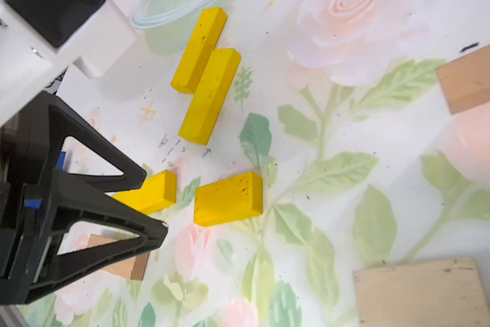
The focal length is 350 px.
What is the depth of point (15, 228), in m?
0.156
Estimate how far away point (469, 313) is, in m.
0.163
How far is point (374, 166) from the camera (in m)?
0.228
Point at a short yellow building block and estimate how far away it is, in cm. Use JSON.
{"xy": [227, 201], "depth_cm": 27.8}
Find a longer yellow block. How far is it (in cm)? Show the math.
Position in the image: (213, 85)
Edges: (191, 142), (228, 48)
Apparent size = sqrt((228 - 191)^2 + (142 - 48)^2) = 101 px
Actual size ≈ 9.2 cm
Depth = focal length * actual size / apparent size = 350 * 9.2 / 101 = 31.9 cm
